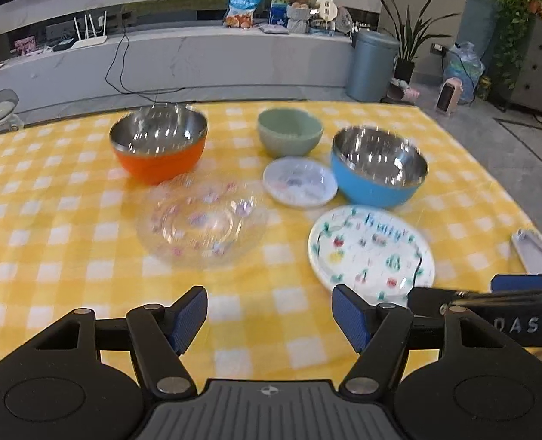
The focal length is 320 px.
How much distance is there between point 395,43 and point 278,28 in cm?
64.2

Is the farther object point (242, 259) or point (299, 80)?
point (299, 80)

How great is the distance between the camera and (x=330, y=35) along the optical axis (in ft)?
5.225

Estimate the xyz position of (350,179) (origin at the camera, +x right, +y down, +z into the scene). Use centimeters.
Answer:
(8.9, -4.5, 35.1)

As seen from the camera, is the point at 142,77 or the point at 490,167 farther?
the point at 142,77

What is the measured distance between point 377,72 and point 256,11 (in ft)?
2.536

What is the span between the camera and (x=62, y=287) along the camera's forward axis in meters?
0.270

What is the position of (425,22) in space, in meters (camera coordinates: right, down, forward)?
(0.971, -1.229, 1.559)

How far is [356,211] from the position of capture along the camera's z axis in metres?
0.372

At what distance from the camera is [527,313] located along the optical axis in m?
0.112

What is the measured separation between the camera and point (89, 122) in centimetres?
50.1

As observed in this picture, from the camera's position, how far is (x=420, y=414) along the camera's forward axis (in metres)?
0.048

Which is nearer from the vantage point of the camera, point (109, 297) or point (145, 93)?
point (109, 297)

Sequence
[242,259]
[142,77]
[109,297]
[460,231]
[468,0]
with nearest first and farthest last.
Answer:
[109,297], [242,259], [460,231], [142,77], [468,0]

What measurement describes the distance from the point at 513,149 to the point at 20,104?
294.5cm

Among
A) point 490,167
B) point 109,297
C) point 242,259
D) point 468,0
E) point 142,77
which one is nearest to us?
point 109,297

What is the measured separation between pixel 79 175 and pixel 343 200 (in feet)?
1.195

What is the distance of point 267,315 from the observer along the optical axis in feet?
0.919

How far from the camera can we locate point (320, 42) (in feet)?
5.064

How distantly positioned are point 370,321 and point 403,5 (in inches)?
89.51

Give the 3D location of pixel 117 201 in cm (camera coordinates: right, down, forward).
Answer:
(-18.9, -2.3, 36.5)

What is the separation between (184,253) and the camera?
1.049 feet

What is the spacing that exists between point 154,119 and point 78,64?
1.396 meters
